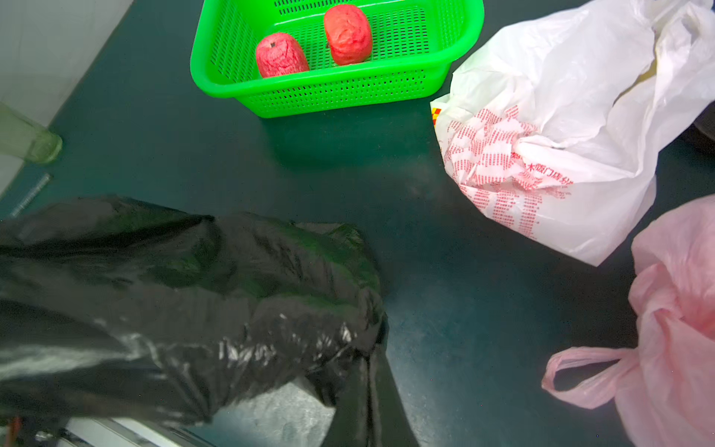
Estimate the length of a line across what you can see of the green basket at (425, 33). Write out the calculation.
Actual size ≈ 34.8 cm
Edges: (191, 58), (457, 58)
Size in pixels = 457 - 191 = 266 px
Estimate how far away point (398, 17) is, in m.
0.438
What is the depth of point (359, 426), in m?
0.061
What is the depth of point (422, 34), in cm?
42.0
